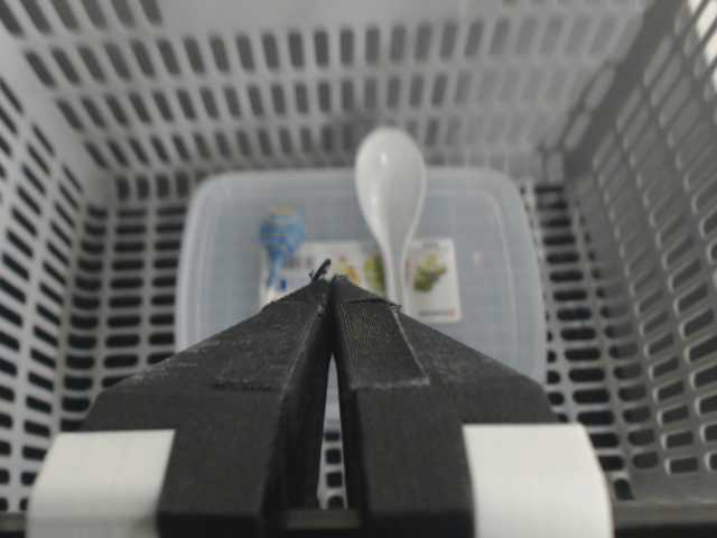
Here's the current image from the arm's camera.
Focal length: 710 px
depth diff the surface at (503, 118) - the surface at (278, 191):
0.07 metres
depth diff the surface at (527, 109) - the surface at (667, 359):
0.07 metres
depth diff the surface at (120, 293) - the surface at (356, 20):
0.07 metres
the surface at (206, 307) observed depth:
0.41 metres
estimated 3D distance, the surface at (356, 20) to the surface at (527, 109):
0.15 metres
line length the surface at (667, 359) to the surface at (278, 191):
0.26 metres
